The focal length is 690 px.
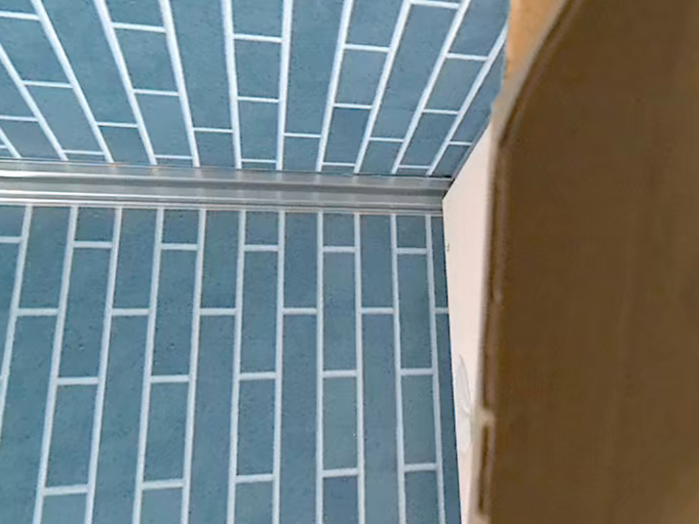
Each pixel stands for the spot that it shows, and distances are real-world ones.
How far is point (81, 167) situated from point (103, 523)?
1.048 ft

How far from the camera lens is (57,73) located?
592 millimetres

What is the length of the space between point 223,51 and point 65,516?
0.417 m

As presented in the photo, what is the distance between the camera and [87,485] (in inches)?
27.40

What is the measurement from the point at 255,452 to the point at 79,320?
0.209m

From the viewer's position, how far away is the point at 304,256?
775mm

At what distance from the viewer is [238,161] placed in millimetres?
748

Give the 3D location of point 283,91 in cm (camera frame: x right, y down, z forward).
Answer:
(-5.1, -13.8, 61.3)

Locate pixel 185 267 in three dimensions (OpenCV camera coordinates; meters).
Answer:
(-0.161, 0.004, 0.758)

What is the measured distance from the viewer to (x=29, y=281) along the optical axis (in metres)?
0.739

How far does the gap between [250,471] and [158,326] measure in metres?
0.163

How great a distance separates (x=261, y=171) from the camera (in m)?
0.769

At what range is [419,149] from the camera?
2.350ft

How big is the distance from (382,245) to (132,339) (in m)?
0.268

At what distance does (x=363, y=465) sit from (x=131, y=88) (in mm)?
399

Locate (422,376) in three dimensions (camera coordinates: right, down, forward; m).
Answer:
(0.085, 0.116, 0.753)

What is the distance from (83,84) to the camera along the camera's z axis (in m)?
0.604

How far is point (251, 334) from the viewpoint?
747 mm
